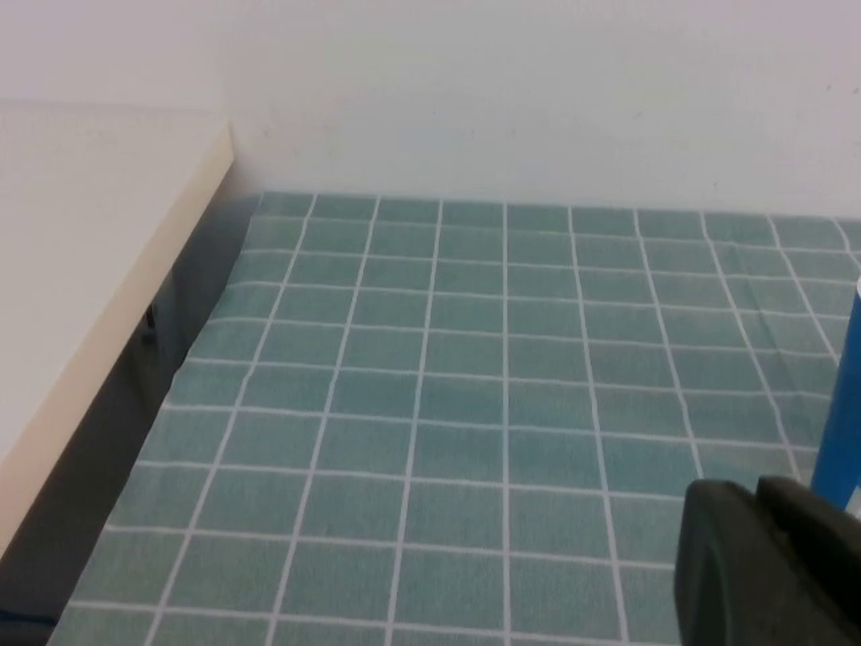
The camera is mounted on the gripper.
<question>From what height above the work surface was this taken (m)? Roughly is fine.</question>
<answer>0.31</answer>
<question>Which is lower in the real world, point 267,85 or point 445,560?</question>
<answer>point 445,560</answer>
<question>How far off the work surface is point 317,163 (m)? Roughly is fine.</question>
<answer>0.02</answer>
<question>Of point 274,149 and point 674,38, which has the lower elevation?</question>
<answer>point 274,149</answer>
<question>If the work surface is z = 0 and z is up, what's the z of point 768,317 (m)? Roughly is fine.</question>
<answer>0.00</answer>
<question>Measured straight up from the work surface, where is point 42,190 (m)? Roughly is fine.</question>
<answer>0.05</answer>
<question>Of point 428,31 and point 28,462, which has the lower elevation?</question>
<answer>point 28,462</answer>
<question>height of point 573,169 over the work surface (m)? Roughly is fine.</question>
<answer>0.03</answer>
